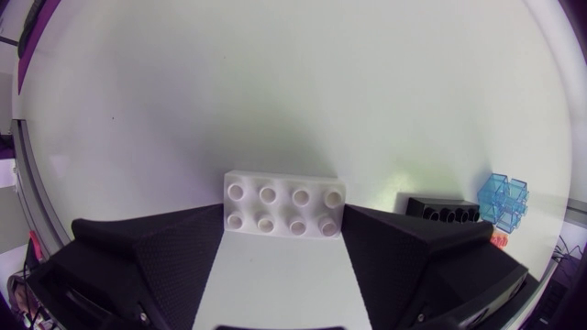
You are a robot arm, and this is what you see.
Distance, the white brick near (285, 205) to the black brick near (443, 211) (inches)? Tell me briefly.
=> Looks like 3.9 inches.
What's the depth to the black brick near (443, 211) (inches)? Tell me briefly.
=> The black brick near (443, 211) sits about 4.0 inches away.
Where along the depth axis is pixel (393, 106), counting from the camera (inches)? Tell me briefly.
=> Looks like 4.7 inches.
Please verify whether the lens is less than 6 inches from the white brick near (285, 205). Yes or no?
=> yes
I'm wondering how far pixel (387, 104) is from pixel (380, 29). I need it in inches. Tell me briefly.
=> Roughly 2.2 inches in a straight line.
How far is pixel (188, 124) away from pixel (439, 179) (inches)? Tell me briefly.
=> Around 6.9 inches.
